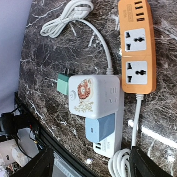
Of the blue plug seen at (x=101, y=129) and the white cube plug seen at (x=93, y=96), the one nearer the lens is the white cube plug.
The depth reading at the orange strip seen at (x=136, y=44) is 17.0 centimetres.
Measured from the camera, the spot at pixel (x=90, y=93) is 15.5 centimetres away.
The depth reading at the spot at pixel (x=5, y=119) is 39.8 centimetres.
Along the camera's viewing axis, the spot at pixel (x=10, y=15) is 45.5 centimetres out.
